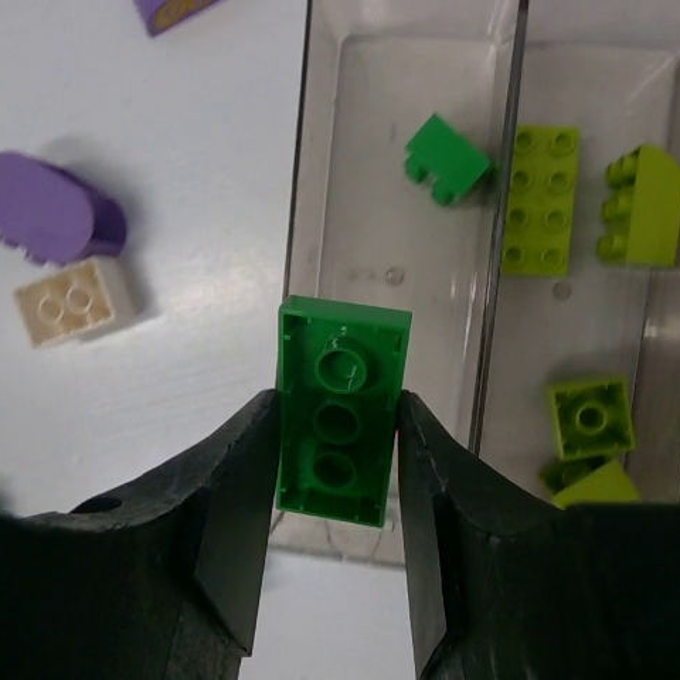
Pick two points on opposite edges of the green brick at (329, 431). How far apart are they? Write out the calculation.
Physical size ~ 6.0 cm
Edge pixels: (318, 515), (347, 303)
Apparent size = sqrt((347 - 318)**2 + (515 - 303)**2) = 214 px
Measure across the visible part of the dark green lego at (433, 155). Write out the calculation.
Physical size ~ 3.2 cm
Edge pixels: (412, 137), (472, 188)
Apparent size = sqrt((472 - 412)**2 + (188 - 137)**2) = 79 px
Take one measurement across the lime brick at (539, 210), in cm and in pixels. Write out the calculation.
Physical size ~ 6.2 cm
Edge pixels: (533, 273), (549, 126)
Apparent size = sqrt((549 - 533)**2 + (273 - 126)**2) = 148 px
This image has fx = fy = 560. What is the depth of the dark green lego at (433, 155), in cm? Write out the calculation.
Depth = focal length * physical size / apparent size = 560 * 3.2 / 79 = 22.7 cm
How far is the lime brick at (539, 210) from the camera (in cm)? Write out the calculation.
Depth = focal length * physical size / apparent size = 560 * 6.2 / 148 = 23.5 cm
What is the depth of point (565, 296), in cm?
26.1
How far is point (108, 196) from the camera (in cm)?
27.9
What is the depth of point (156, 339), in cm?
28.4
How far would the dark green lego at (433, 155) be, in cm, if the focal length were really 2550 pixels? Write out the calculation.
Depth = focal length * physical size / apparent size = 2550 * 3.2 / 79 = 103.3 cm
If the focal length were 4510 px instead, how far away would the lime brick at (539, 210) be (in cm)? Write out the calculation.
Depth = focal length * physical size / apparent size = 4510 * 6.2 / 148 = 188.9 cm
